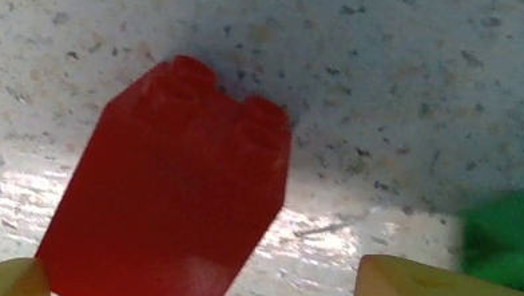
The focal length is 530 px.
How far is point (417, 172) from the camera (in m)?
0.105
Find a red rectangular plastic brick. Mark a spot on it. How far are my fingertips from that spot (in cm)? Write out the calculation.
Where the fingertips would meet: at (200, 283), depth ≈ 9.3 cm
Red rectangular plastic brick: at (171, 200), depth ≈ 8.3 cm
Forward = object depth - fingertip depth = 8.3 - 9.3 = -1.0 cm
Right of the fingertips ≈ -0.5 cm
Down from the fingertips ≈ -1.7 cm
Straight-line distance = sqrt(forward^2 + right^2 + down^2) = sqrt((-1.0)^2 + (-0.5)^2 + (-1.7)^2) = 2.0 cm
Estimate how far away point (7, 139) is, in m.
0.123
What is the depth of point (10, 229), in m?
0.130
